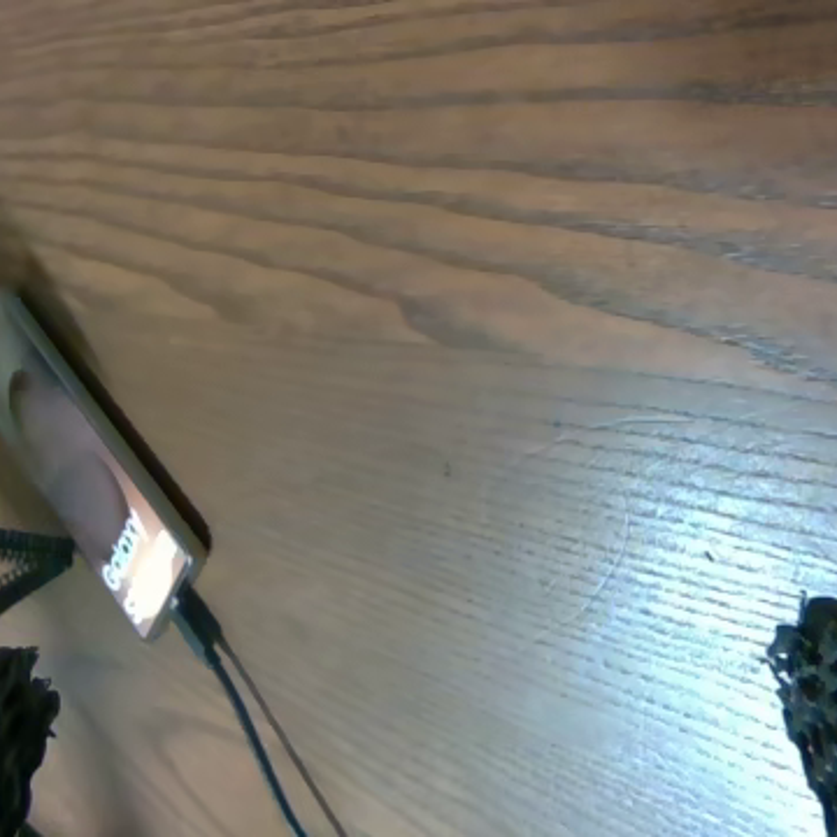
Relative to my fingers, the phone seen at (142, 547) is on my left.
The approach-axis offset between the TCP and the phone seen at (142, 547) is nineteen centimetres.
